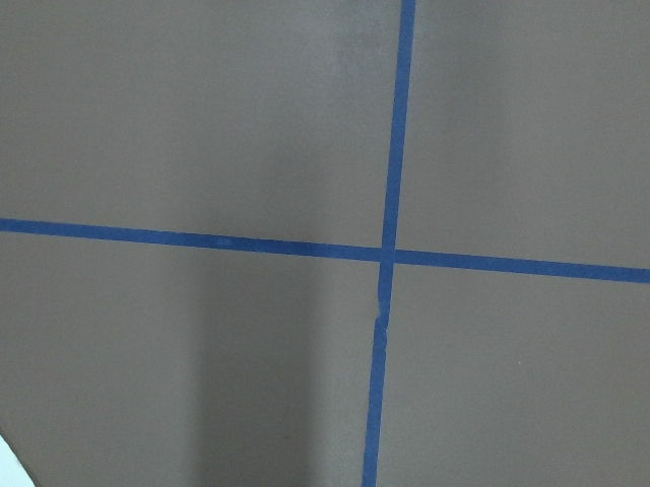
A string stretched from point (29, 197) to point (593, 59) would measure 42.9 centimeters.
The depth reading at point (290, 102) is 34.7 centimeters.
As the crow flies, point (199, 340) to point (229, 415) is 6.0 centimeters.
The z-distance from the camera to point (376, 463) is 34.1 centimeters.
